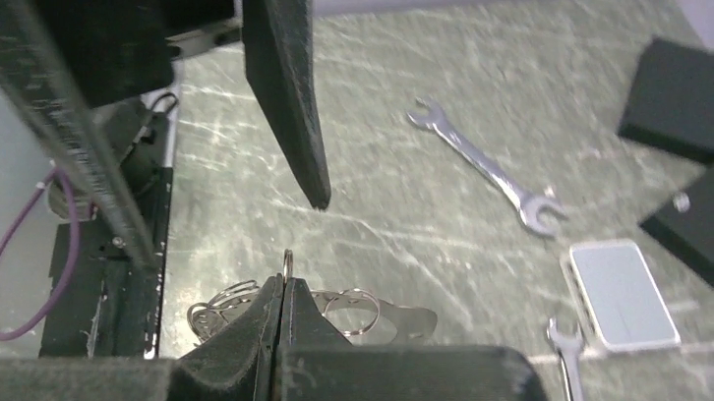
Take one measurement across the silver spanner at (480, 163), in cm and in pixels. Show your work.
Actual size ≈ 18.7 cm
Edges: (415, 112), (539, 211)
Apparent size = √((539 - 415)² + (211 - 112)²) = 159 px
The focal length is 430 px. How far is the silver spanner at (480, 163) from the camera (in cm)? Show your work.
Depth = focal length · actual size / apparent size = 430 · 18.7 / 159 = 50.6 cm
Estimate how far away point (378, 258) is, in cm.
45.5
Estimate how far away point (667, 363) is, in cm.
39.5
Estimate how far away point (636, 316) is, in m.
0.394
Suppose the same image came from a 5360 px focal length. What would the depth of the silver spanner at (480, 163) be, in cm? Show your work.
Depth = focal length · actual size / apparent size = 5360 · 18.7 / 159 = 630.4 cm
